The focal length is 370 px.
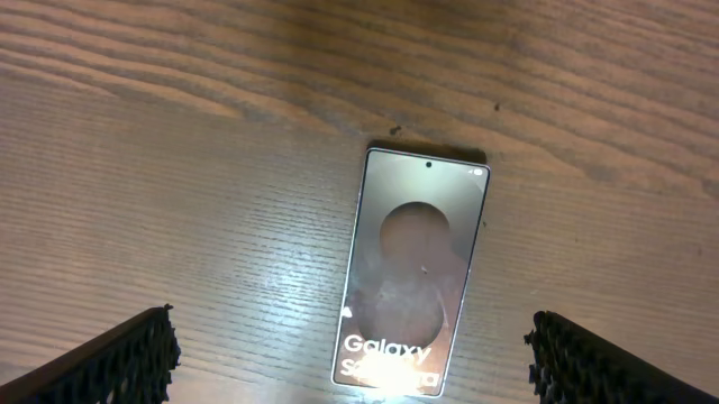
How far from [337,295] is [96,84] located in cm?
19.7

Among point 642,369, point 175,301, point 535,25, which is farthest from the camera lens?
point 175,301

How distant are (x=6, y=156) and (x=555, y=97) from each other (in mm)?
339

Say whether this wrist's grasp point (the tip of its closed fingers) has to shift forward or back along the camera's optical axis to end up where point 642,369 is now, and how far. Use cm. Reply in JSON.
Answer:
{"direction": "back", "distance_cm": 3.0}

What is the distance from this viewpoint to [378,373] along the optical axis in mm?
248

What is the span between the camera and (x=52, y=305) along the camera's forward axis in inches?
9.46

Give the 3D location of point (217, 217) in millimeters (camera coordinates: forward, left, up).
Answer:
(233, 93, -9)

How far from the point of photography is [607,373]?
0.070 meters

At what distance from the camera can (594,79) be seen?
0.727 ft

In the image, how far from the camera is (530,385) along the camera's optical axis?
263mm

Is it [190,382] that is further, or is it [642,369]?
[190,382]

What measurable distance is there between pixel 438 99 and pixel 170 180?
17.4 cm

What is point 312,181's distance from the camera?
230 mm

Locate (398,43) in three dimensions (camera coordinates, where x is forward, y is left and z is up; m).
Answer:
(0.215, -0.021, 0.094)

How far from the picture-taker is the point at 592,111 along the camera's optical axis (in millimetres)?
225

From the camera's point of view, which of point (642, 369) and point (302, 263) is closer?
point (642, 369)

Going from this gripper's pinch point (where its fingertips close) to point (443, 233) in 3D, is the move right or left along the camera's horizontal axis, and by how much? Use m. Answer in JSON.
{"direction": "right", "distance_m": 0.052}

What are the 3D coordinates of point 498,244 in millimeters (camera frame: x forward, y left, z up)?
(242, -90, -28)

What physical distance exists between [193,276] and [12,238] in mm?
116

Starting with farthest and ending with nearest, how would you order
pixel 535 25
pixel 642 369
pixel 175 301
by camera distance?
pixel 175 301
pixel 535 25
pixel 642 369

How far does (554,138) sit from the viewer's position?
228 mm

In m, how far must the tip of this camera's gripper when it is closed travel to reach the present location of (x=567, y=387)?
0.050

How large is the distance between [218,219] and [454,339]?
0.173 metres

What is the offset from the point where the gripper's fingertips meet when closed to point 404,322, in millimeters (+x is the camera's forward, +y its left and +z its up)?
(146, -29, -46)

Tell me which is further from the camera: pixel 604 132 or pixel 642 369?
pixel 604 132

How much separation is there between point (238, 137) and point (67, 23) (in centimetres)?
11.4

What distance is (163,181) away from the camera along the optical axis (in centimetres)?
22.7
